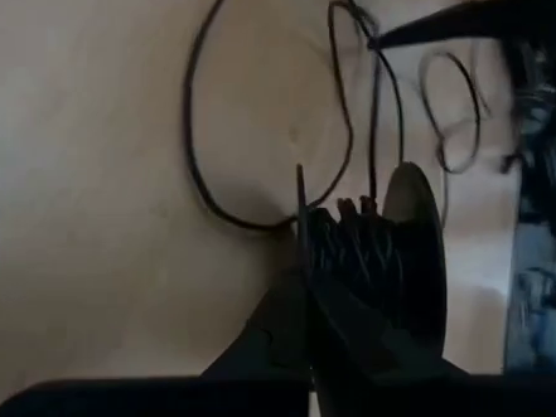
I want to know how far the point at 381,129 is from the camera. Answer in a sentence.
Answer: In this image, the depth of the point at 381,129 is roughly 8.8 in.
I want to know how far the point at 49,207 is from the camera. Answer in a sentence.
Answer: In this image, the depth of the point at 49,207 is roughly 3.7 in.
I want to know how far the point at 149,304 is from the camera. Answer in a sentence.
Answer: In this image, the depth of the point at 149,304 is roughly 4.4 in.
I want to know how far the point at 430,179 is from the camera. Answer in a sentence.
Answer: In this image, the depth of the point at 430,179 is roughly 10.8 in.
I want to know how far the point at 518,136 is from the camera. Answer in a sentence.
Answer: In this image, the depth of the point at 518,136 is roughly 19.7 in.
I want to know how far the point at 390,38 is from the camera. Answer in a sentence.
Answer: In this image, the depth of the point at 390,38 is roughly 8.0 in.
